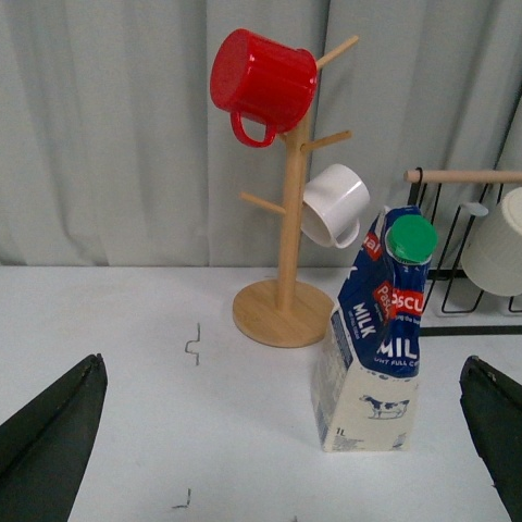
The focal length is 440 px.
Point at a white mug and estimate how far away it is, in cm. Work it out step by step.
Location: (336, 196)
Opposite edges: (320, 243), (346, 166)
Apparent size = sqrt((346 - 320)^2 + (243 - 166)^2) = 81 px
True size ≈ 8.7 cm
Depth = focal length * true size / apparent size = 440 * 8.7 / 81 = 47.3 cm
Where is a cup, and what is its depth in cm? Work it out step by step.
Location: (263, 81)
Opposite edges: (242, 142), (276, 42)
Apparent size = sqrt((276 - 242)^2 + (142 - 42)^2) = 106 px
True size ≈ 8.1 cm
Depth = focal length * true size / apparent size = 440 * 8.1 / 106 = 33.6 cm
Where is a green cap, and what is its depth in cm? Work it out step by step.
Location: (411, 239)
Opposite edges: (393, 226), (432, 252)
Apparent size = sqrt((432 - 393)^2 + (252 - 226)^2) = 47 px
True size ≈ 2.8 cm
Depth = focal length * true size / apparent size = 440 * 2.8 / 47 = 26.2 cm
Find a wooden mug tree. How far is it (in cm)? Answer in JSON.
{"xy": [283, 312], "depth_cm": 50.9}
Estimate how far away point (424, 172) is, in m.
0.46
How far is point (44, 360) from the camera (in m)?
0.46
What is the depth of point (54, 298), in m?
0.56
